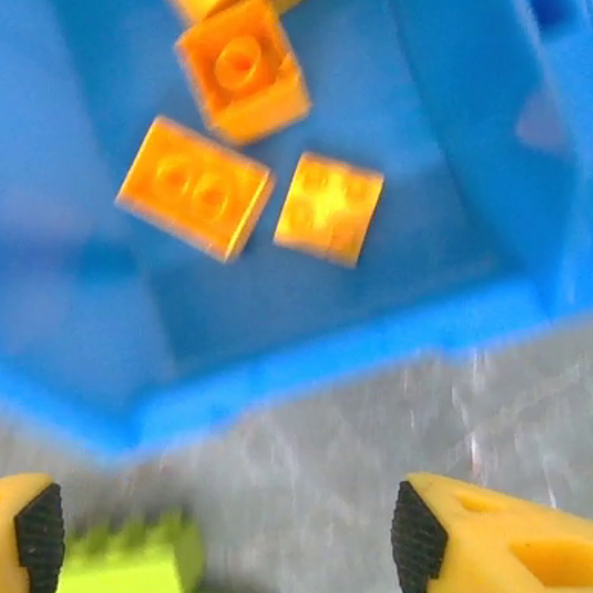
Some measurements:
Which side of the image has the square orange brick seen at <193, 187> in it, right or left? Left
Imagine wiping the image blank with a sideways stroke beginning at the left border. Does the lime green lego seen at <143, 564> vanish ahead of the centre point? Yes
